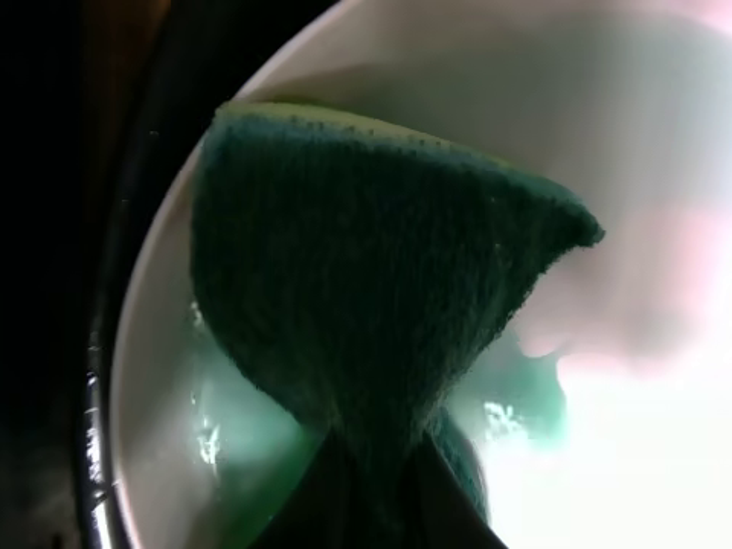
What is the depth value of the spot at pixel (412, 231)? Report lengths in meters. 0.082 meters
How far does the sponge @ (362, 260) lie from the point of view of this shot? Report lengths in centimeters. 8.2 centimeters
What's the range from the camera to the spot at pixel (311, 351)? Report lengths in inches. 3.4 inches
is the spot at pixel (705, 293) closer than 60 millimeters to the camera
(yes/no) no
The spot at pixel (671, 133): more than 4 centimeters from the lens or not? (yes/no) yes
